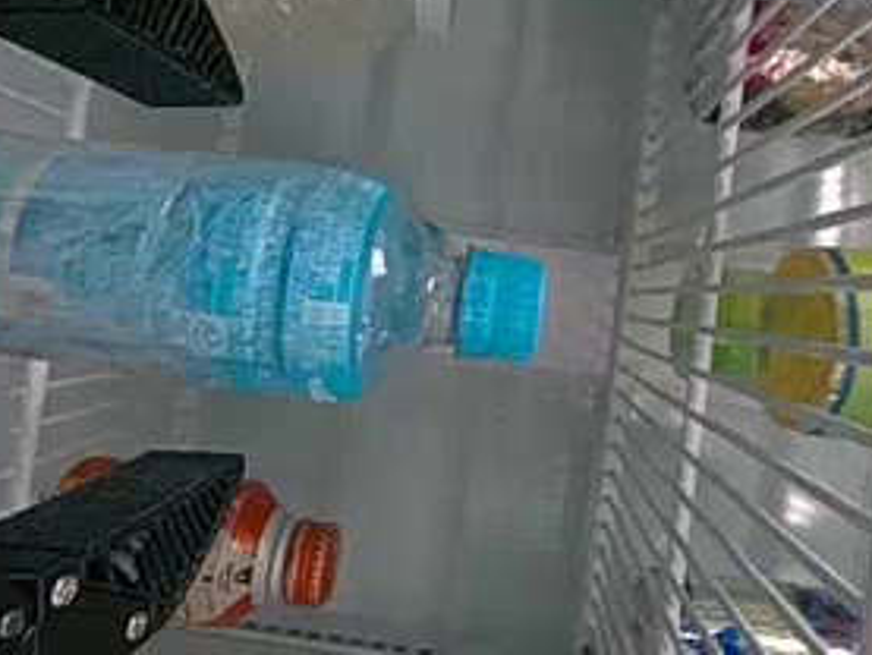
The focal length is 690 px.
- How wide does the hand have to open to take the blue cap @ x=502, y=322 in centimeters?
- 2.3 centimeters.
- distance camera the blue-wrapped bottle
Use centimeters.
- 16.8 centimeters.
